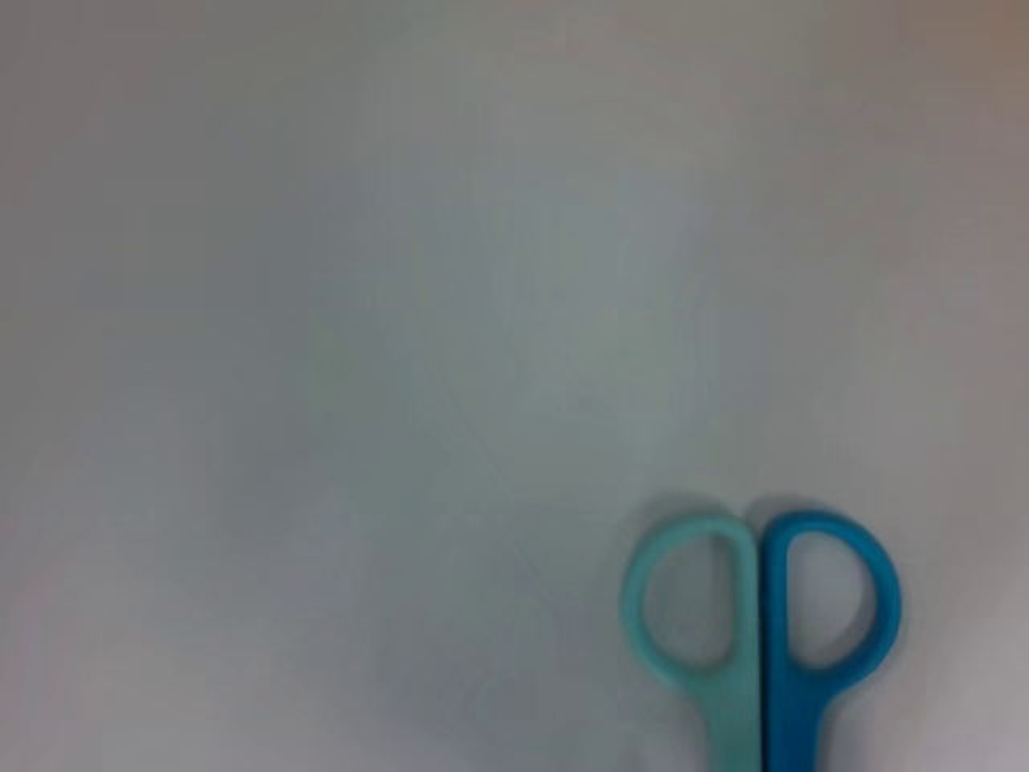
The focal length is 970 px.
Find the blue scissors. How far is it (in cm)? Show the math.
Pixel: (762, 703)
Endpoints: (629, 640), (893, 640)
Span in pixels = 893 - 629 = 264 px
True span ~ 5.0 cm
Distance from the camera = focal length * true span / span in pixels = 970 * 5.0 / 264 = 18.4 cm
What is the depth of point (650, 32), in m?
0.20
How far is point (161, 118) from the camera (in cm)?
20.0
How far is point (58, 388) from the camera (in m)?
0.20
